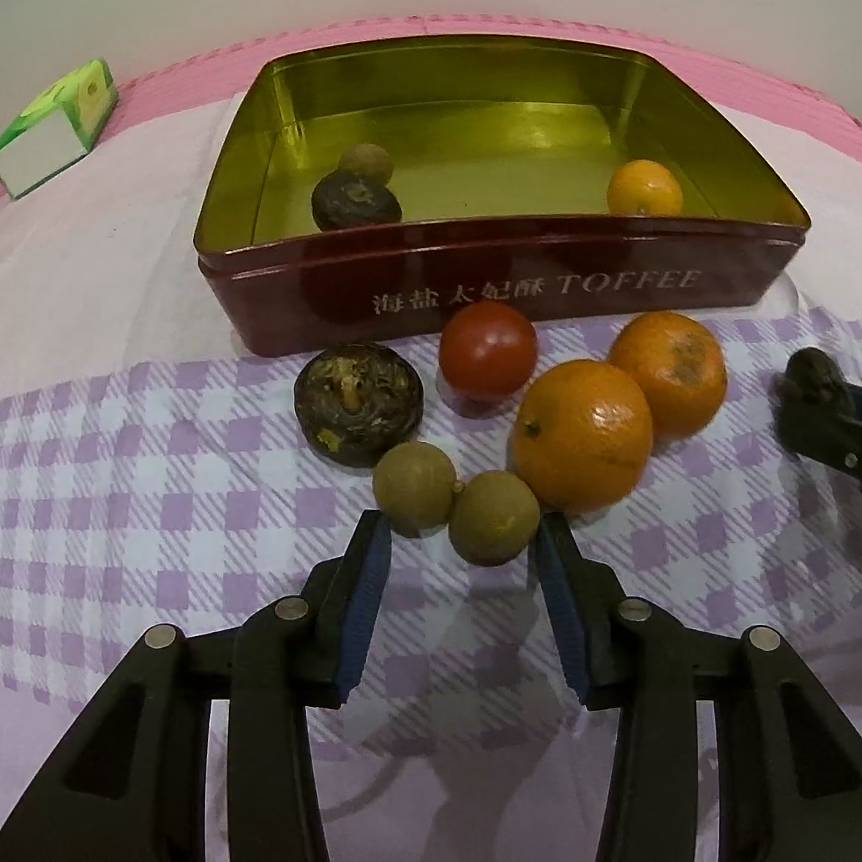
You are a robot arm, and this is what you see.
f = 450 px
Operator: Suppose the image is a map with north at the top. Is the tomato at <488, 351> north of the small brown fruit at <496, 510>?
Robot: yes
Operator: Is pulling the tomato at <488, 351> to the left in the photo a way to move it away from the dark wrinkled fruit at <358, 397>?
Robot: no
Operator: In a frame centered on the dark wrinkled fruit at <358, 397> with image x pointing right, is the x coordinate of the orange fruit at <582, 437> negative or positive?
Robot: positive
